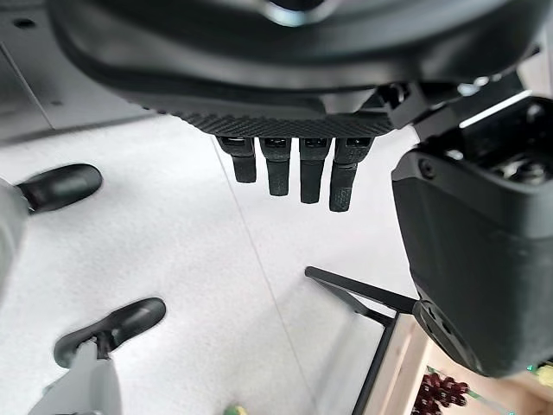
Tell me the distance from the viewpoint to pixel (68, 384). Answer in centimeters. 36.3 cm.
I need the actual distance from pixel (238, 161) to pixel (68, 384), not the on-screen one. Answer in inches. 17.2 in.
